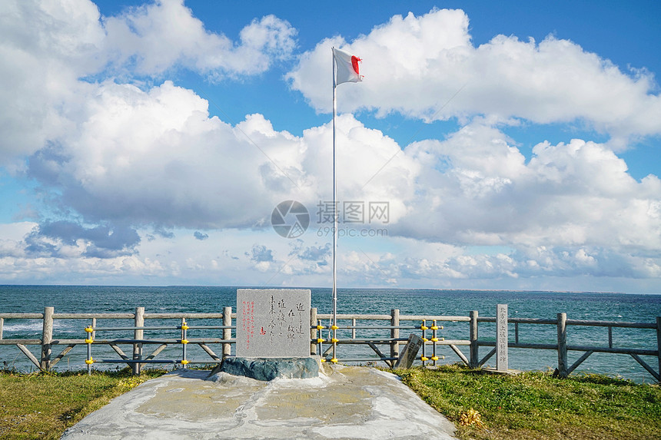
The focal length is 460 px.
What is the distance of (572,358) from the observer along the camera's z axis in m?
21.3

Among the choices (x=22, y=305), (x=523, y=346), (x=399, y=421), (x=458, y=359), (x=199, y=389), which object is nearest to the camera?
(x=399, y=421)

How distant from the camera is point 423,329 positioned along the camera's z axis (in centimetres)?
1144

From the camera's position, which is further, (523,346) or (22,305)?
(22,305)

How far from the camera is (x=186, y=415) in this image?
682 centimetres

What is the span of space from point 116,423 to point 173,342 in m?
4.46

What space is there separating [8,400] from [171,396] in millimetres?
3236

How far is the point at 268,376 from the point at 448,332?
85.1ft

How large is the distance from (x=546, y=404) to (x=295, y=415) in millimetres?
4663

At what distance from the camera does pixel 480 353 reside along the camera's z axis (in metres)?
26.4

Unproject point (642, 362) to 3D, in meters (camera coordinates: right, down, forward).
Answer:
(7.00, 3.21, 10.40)

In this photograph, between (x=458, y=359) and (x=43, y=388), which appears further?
(x=458, y=359)

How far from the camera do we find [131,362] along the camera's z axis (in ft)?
35.3

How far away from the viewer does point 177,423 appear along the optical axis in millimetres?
6488

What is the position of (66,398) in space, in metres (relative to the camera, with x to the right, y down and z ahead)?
(-4.93, 3.33, 8.66)

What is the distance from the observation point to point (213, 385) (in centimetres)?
851

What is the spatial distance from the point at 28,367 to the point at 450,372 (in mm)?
14491

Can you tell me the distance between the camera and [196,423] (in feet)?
21.3

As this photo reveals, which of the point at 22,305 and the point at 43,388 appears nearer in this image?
the point at 43,388

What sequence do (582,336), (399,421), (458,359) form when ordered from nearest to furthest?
(399,421) < (458,359) < (582,336)

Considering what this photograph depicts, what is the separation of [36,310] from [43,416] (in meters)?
59.9

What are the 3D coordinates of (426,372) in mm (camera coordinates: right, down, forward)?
(2281, 3645, 11039)

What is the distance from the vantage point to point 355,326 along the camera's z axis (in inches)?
439
